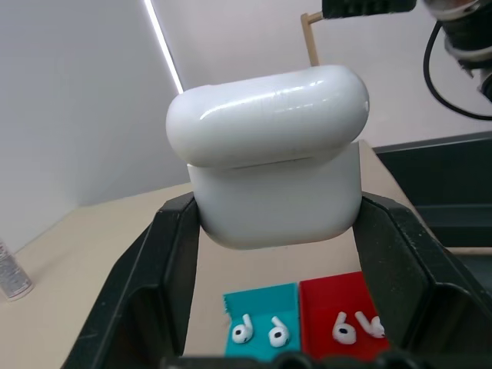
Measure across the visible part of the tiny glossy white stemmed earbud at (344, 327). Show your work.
Real size: about 1.5 cm
Edges: (333, 327), (354, 327)
Size in pixels = 354 - 333 = 21 px
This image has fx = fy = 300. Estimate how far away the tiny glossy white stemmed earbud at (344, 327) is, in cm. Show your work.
Depth = focal length * real size / size in pixels = 300 * 1.5 / 21 = 21.4 cm
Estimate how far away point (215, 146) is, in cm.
7.2
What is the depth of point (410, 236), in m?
0.07
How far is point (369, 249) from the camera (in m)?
0.08
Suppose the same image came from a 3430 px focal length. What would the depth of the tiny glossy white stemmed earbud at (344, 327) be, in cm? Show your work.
Depth = focal length * real size / size in pixels = 3430 * 1.5 / 21 = 245.0 cm
